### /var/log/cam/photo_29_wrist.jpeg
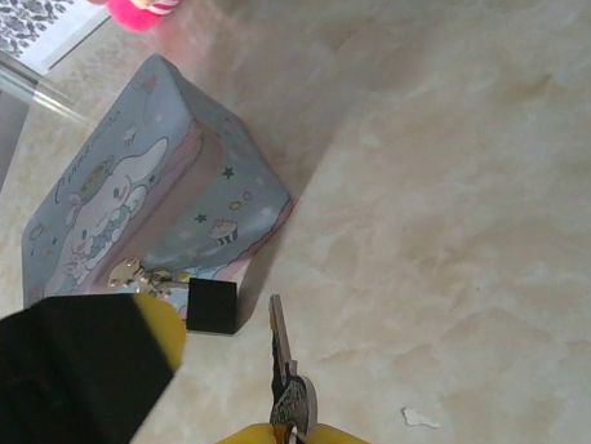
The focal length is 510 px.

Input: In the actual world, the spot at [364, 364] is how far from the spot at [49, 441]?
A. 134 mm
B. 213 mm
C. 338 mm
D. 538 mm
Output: A
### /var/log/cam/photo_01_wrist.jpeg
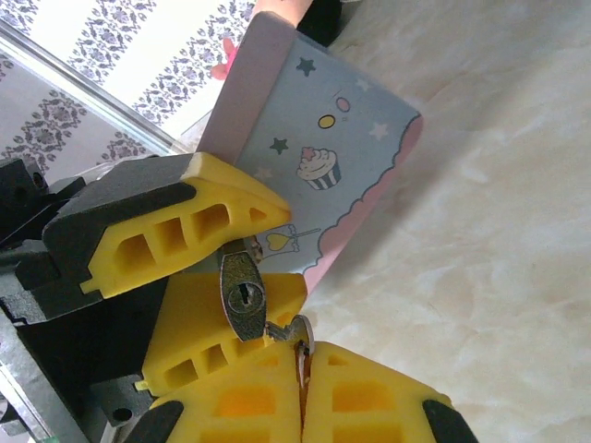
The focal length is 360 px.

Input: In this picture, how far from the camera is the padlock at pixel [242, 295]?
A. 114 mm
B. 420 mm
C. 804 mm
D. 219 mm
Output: A
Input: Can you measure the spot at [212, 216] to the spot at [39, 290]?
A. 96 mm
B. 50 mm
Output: B
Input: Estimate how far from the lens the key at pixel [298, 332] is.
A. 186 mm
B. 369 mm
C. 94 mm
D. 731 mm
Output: C
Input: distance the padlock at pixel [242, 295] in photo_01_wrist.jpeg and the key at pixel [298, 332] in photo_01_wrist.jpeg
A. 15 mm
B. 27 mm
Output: B
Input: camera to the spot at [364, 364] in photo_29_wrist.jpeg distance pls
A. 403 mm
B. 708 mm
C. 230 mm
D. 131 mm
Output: C
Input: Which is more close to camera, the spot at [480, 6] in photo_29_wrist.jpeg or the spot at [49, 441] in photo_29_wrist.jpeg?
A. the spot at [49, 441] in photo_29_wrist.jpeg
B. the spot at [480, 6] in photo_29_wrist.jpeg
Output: A
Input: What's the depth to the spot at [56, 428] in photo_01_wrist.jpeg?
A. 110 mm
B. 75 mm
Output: A
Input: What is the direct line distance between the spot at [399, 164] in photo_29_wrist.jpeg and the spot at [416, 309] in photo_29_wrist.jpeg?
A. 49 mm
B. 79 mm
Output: B
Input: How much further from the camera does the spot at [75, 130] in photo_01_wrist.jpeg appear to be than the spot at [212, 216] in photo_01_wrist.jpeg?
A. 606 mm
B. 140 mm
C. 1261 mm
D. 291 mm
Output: A
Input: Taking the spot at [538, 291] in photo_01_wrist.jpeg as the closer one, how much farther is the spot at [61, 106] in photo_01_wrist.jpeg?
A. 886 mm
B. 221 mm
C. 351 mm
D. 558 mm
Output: D
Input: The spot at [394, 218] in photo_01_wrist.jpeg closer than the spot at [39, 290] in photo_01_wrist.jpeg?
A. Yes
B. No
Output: B
